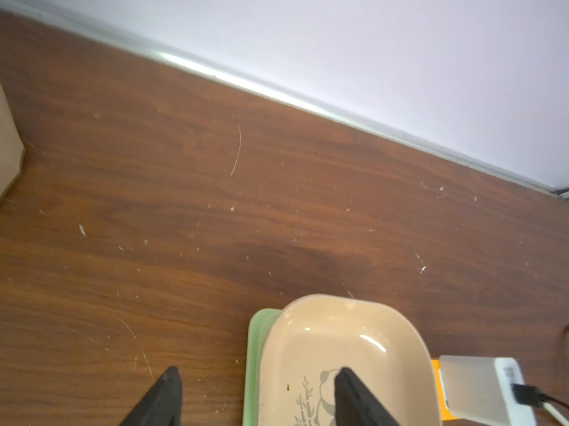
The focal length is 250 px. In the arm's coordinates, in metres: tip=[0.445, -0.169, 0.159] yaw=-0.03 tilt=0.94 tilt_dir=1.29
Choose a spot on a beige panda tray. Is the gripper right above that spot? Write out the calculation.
Beige panda tray: pixel (327, 333)
Spot straight below the gripper: (204, 363)
Error right in the image ≈ 0.098 m
Error up in the image ≈ 0.021 m
Image right, in the arm's axes = (cos(yaw), sin(yaw)) = (cos(-0.03), sin(-0.03)) = (1.000, -0.030)
Image up, in the arm's axes = (-sin(yaw), cos(yaw)) = (0.030, 1.000)
Move = error right × image right + error up × image up = 0.098 × (1.000, -0.030) + 0.021 × (0.030, 1.000) = (0.099, 0.018) m
Goal = tip + move = (0.445, -0.169) + (0.099, 0.018) = (0.544, -0.151) m
Length of the move = √(0.099² + 0.018²) = 0.101 m
Lined up (within 0.02 m)? 0.101 ≥ 0.02, so no
